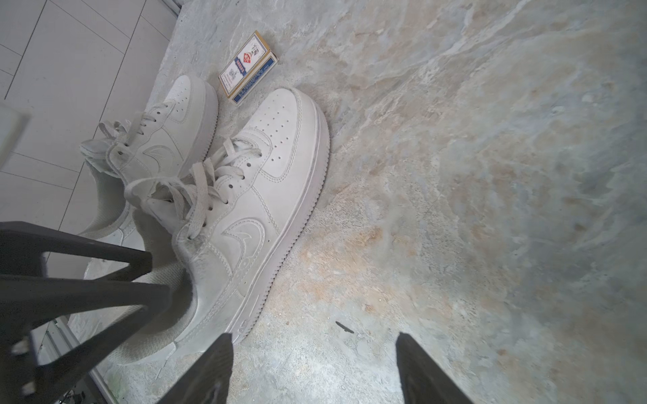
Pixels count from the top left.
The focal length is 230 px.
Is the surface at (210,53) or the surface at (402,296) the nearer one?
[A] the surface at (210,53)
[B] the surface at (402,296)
[B] the surface at (402,296)
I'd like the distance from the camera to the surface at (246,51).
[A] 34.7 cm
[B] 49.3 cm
[A] 34.7 cm
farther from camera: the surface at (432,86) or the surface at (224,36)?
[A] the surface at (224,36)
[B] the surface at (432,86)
[A] the surface at (224,36)
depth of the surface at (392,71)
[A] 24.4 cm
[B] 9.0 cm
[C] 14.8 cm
[A] 24.4 cm
